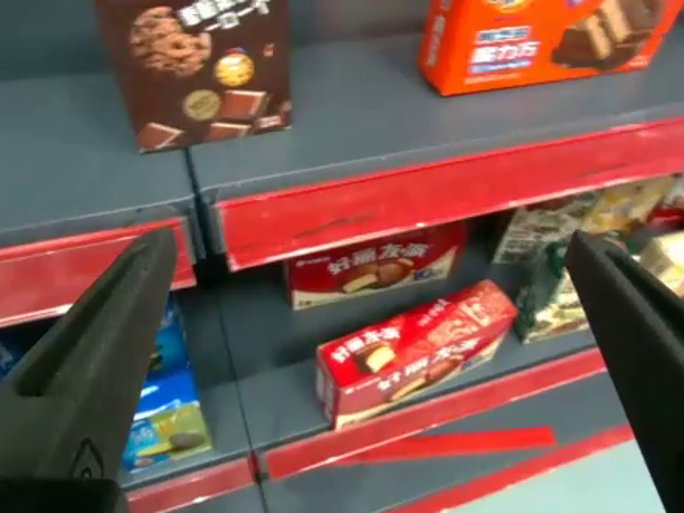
[request] Estimate how far from the lens the red carton at (x=411, y=354) is. Answer in a sentence.
[reply] In this image, the depth of the red carton at (x=411, y=354) is roughly 49.2 centimeters.
[request] More than 33 centimeters between the camera and pixel (x=428, y=382)?
[reply] yes
[request] As seen in the photo, which lies farther from the camera: pixel (x=27, y=307) or pixel (x=78, y=8)? Answer in a sentence.
[reply] Checking pixel (x=27, y=307) against pixel (x=78, y=8), the farther from the camera turns out to be pixel (x=78, y=8).
[request] Give me the range from the camera to pixel (x=337, y=385). Answer in a sentence.
[reply] Pixel (x=337, y=385) appears at a camera distance of 48.1 centimeters.
[request] Distance of pixel (x=89, y=414) from the lens? Answer in a sentence.
[reply] Pixel (x=89, y=414) appears at a camera distance of 7.7 centimeters.
[request] When you look at this photo, can you tell me which of the two, pixel (x=458, y=347) or pixel (x=177, y=10), is positioned farther away from the camera that took it? Answer in a sentence.
[reply] Comparing how far pixel (x=458, y=347) and pixel (x=177, y=10) are from the camera, the farther is pixel (x=458, y=347).
